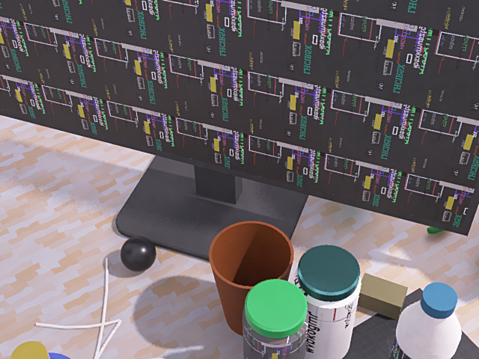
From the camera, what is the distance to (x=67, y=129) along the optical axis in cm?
90.9

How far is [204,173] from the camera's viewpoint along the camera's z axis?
88.7 centimetres

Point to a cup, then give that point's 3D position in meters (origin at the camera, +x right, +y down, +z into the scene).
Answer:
(247, 263), at (0.009, 0.095, 0.792)

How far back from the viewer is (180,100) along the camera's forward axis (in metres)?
0.796

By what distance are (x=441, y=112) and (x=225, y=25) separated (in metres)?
0.228

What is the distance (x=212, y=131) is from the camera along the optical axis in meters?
0.812

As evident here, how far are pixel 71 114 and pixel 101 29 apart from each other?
158 mm

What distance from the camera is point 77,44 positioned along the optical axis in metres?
0.792

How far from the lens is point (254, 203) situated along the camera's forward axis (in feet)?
2.982

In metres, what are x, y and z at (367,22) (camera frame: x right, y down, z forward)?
(0.116, -0.142, 0.639)

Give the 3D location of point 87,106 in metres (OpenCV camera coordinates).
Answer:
(-0.187, -0.089, 0.862)

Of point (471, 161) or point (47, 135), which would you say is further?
point (47, 135)

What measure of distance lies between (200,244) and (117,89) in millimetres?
212

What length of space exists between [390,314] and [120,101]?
39.8cm

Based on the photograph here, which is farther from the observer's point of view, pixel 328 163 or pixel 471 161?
pixel 328 163

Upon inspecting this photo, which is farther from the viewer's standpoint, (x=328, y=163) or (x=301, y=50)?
(x=328, y=163)

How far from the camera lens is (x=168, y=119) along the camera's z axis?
0.825 m

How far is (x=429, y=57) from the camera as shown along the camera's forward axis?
642 mm
